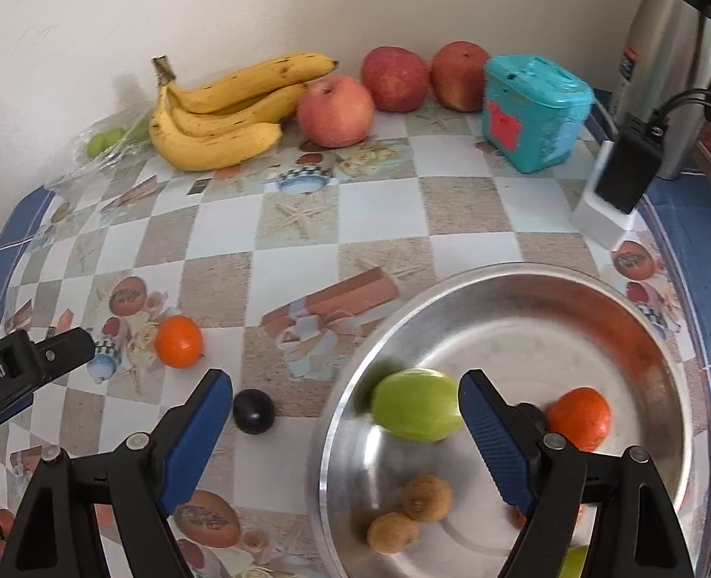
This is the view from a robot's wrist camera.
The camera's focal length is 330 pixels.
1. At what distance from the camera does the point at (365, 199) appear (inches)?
10.0 inches
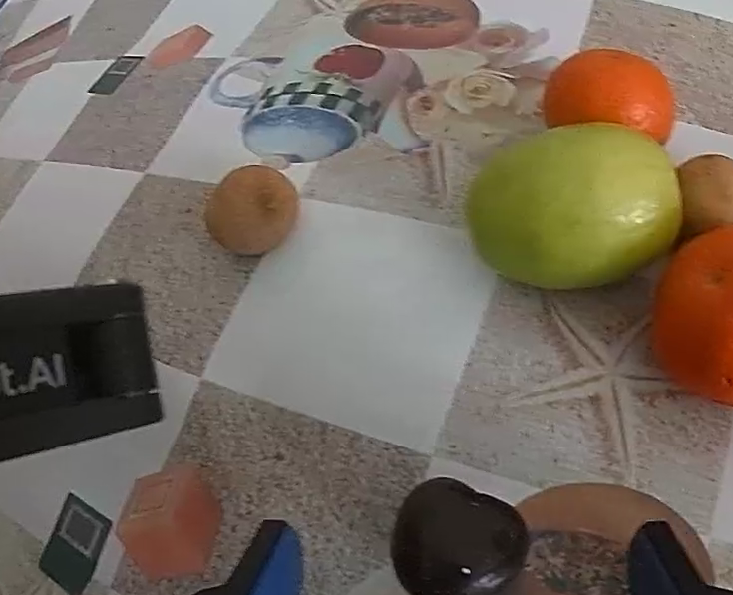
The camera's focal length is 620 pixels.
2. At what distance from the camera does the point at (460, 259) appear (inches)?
6.2 inches
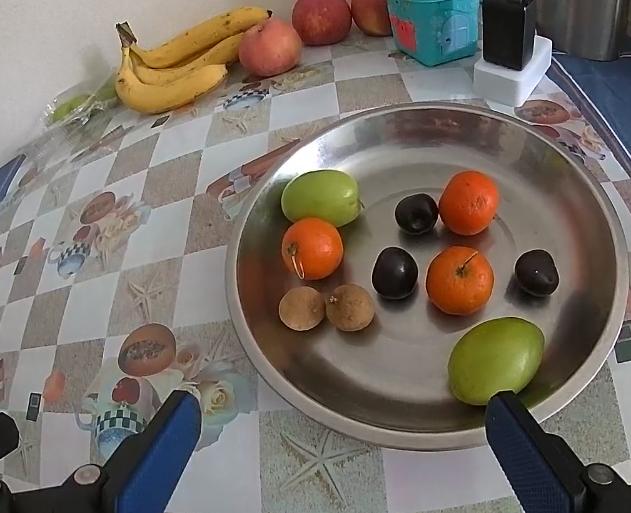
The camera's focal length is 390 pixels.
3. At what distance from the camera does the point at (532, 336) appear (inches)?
6.0 inches
